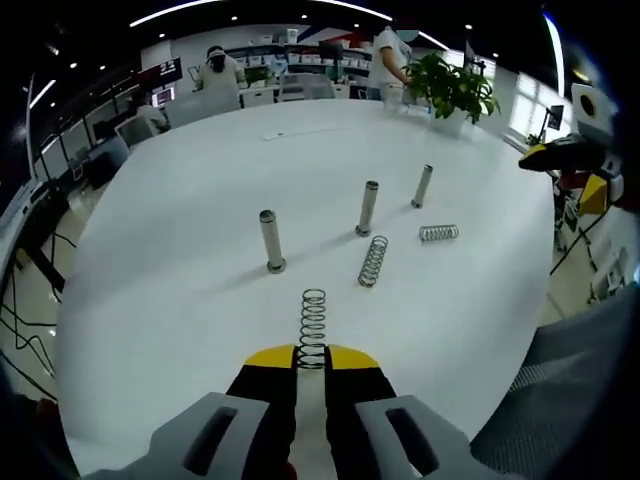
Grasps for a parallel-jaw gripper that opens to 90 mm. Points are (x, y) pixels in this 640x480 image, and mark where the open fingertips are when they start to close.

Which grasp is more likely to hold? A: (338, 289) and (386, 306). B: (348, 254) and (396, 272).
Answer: B

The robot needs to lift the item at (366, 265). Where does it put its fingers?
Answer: [[351, 254], [394, 267]]

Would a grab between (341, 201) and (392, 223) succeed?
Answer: Yes

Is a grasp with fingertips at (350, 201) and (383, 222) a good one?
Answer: Yes

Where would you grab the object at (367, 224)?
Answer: [[343, 212], [388, 210]]

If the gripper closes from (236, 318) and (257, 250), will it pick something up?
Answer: No

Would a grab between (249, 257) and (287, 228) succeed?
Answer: Yes

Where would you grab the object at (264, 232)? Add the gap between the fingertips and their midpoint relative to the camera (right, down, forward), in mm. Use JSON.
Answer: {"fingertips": [[239, 242], [310, 247]], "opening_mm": 59, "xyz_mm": [-33, -4, 166]}

